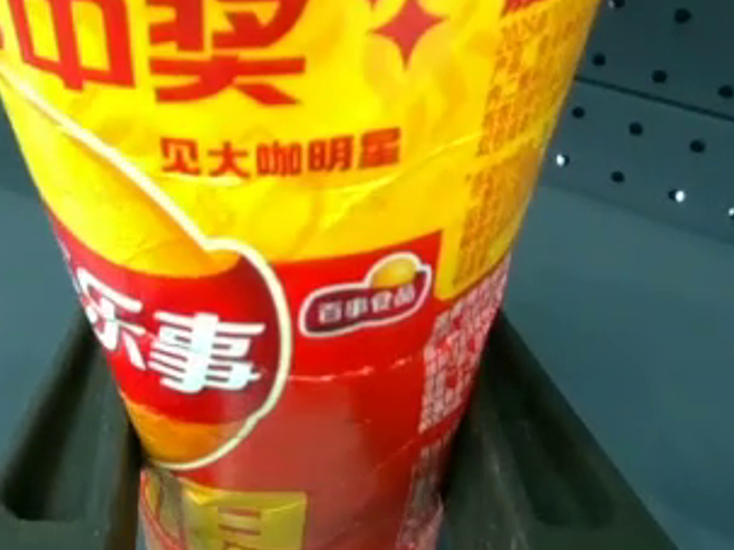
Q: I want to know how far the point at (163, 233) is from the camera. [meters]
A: 0.064 m.
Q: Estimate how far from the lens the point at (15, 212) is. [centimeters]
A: 32.7 cm.
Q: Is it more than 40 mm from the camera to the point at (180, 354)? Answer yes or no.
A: Yes.
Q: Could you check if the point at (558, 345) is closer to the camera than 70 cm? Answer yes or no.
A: Yes.
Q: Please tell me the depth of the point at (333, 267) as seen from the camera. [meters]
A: 0.067 m.
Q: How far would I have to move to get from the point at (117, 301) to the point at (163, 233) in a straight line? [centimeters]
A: 1.2 cm.
